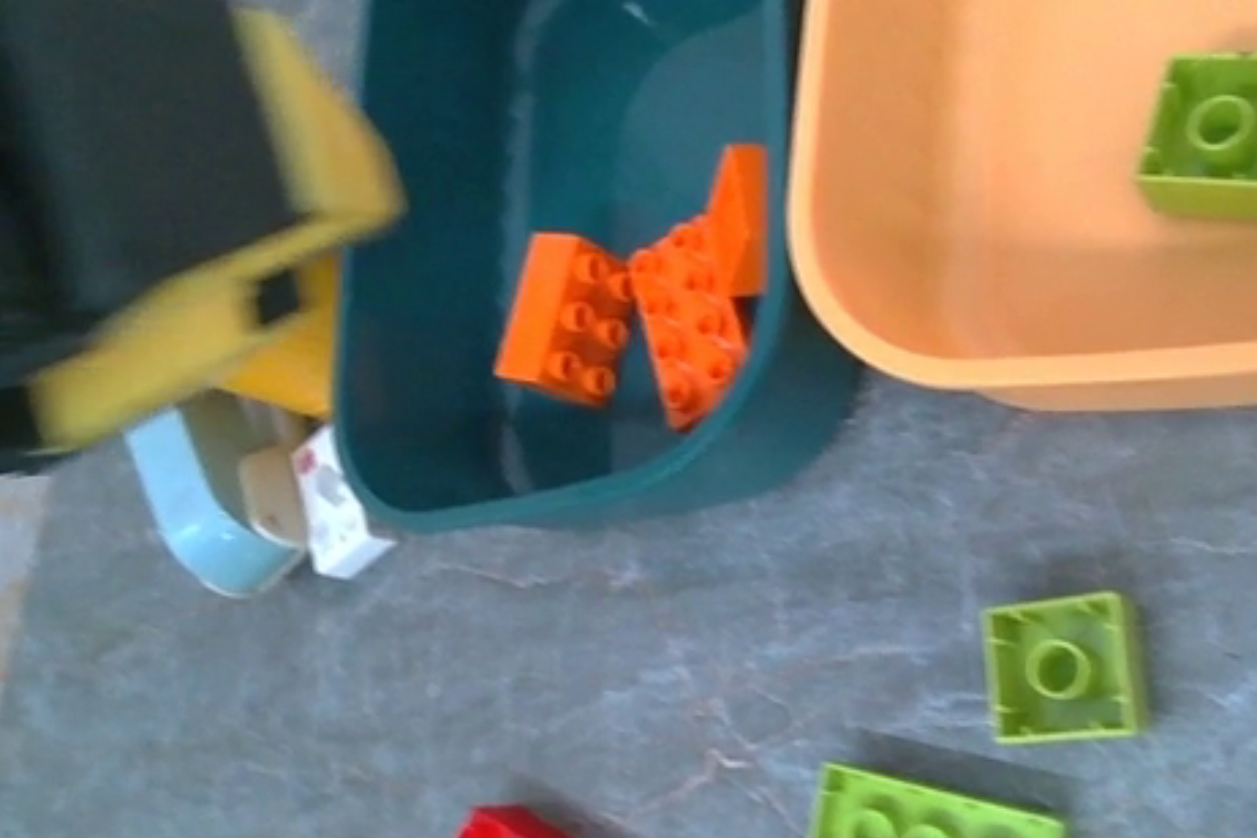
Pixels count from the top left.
(1) Pushed sideways the short way to the frame's border, which border does the orange bin @ <980, 248> hit, right or left?
A: right
B: left
Solution: A: right
(2) Trimming the image upward from its lower edge, which of the orange lego @ <564, 344> or the orange brick @ <738, 194> is the first to be trimmed off?
A: the orange lego
B: the orange brick
Solution: A: the orange lego
(3) With the camera held level facing south, which way from centre lies the orange bin @ <980, 248>, west or east?
A: east
B: west
Solution: B: west
